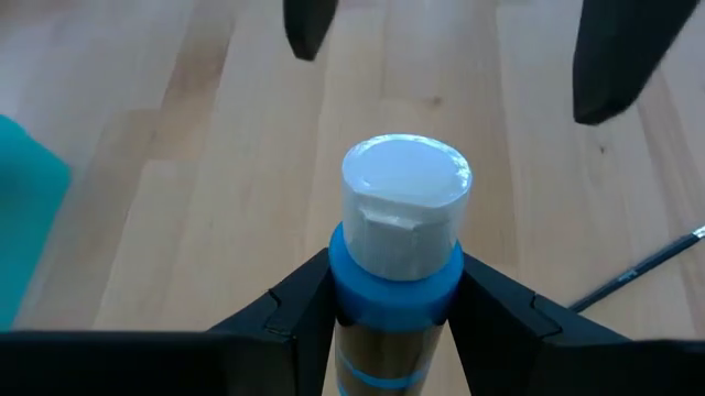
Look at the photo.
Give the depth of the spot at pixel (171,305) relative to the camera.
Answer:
24.0 cm
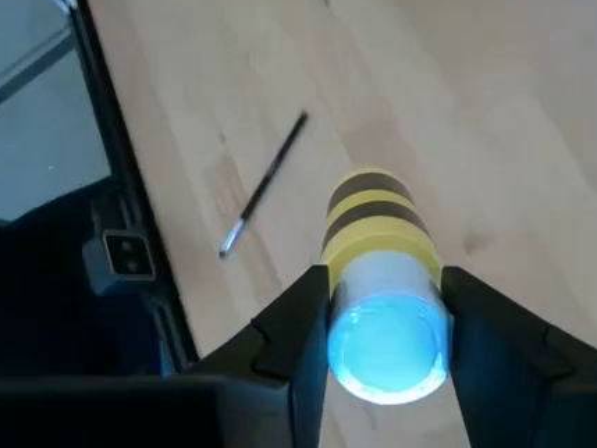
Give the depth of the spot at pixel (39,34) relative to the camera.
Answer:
54.5 cm
